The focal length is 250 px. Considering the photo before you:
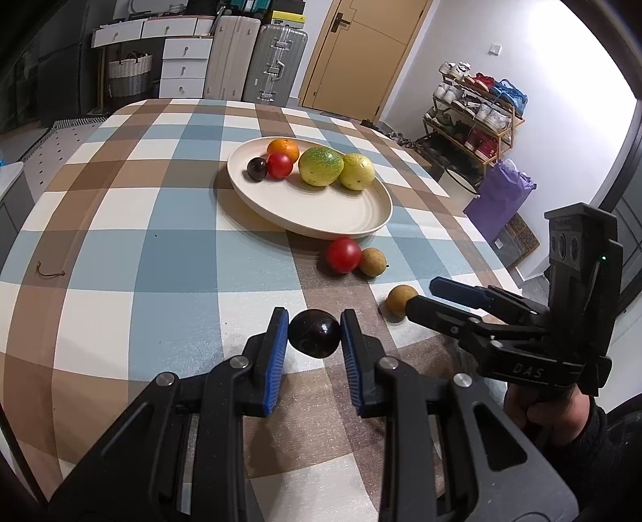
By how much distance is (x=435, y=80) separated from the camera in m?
1.687

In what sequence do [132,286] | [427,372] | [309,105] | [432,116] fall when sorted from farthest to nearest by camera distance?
1. [309,105]
2. [432,116]
3. [427,372]
4. [132,286]

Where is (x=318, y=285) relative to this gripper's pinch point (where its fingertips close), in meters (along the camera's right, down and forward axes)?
(0.004, -0.008, 0.065)

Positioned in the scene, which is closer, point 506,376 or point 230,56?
point 506,376

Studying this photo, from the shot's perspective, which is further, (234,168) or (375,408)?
(234,168)

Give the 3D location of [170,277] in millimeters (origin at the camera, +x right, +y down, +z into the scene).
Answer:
(-103, 18, 155)

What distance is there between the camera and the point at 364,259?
0.212 metres

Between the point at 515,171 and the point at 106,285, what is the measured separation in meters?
1.579

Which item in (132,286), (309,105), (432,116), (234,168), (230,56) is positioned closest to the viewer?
(132,286)

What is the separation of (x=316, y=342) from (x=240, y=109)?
485 millimetres

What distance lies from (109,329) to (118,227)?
95 millimetres

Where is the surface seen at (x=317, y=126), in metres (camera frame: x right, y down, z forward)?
(0.007, -0.265, 0.477)

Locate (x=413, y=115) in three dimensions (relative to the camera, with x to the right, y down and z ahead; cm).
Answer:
(97.7, -134.9, 203.3)

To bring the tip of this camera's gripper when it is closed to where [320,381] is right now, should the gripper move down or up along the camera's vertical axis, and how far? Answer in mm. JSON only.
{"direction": "down", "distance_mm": 48}

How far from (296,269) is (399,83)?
280.8cm

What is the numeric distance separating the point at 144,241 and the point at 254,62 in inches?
70.52

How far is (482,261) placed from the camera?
1.077 ft

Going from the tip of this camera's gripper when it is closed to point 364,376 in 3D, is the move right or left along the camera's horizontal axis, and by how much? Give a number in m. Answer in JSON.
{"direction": "right", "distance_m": 0.018}

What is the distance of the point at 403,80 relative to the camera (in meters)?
2.072

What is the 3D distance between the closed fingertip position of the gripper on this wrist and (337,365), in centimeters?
5.0

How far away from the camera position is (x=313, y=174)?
10.40 inches

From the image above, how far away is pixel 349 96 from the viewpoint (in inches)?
86.42

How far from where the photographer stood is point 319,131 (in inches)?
17.85

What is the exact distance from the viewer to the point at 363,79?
2.058 metres

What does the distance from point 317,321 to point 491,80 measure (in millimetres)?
1839

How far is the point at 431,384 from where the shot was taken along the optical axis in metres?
0.069

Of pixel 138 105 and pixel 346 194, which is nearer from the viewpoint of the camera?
pixel 346 194
